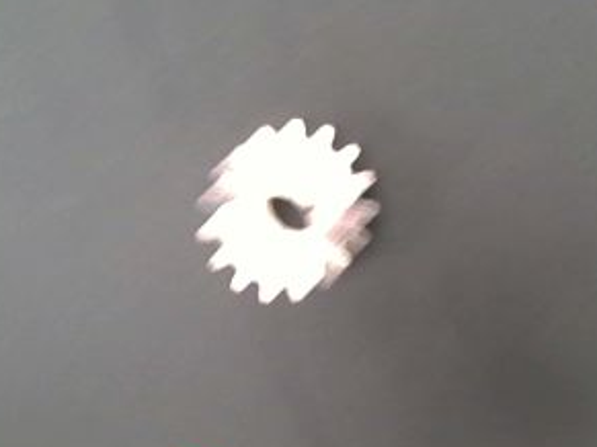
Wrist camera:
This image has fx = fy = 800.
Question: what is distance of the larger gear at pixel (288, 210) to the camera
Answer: 27.0 cm

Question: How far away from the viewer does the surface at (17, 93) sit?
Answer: 29.6 cm

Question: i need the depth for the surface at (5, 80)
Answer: 29.6 cm

